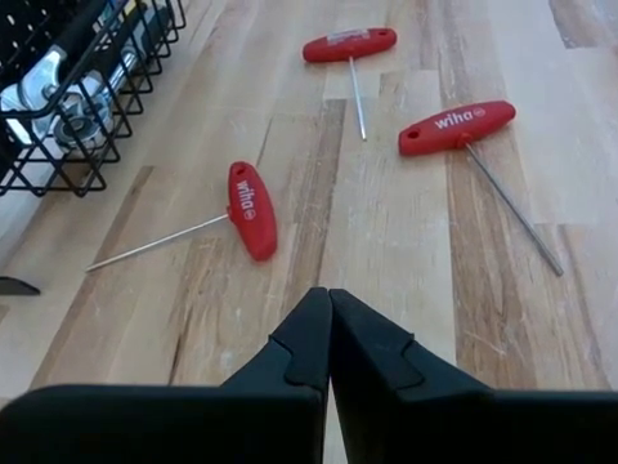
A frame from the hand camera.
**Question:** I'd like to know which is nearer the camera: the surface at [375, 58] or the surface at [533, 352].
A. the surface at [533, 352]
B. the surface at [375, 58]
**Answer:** A

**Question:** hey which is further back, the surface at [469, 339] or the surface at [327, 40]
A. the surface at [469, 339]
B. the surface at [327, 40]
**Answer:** B

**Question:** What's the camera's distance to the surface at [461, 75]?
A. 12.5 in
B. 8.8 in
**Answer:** A

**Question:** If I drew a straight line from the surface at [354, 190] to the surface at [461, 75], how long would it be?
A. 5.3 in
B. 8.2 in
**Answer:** A

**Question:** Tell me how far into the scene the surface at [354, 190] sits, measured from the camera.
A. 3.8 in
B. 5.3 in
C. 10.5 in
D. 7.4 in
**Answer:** C

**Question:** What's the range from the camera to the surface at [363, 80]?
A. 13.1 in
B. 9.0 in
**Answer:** A

